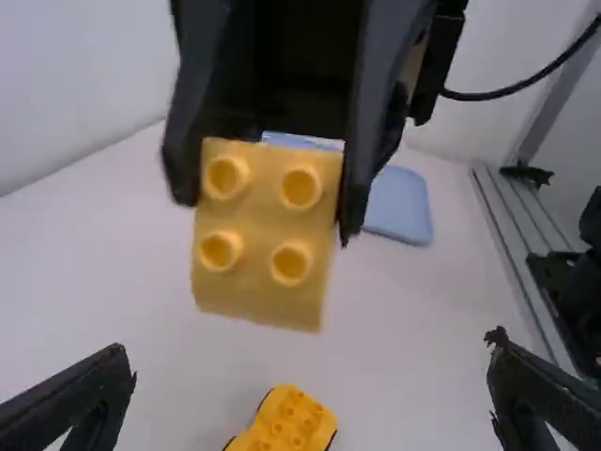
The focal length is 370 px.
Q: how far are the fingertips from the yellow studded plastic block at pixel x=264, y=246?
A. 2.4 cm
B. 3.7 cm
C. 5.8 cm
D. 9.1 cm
B

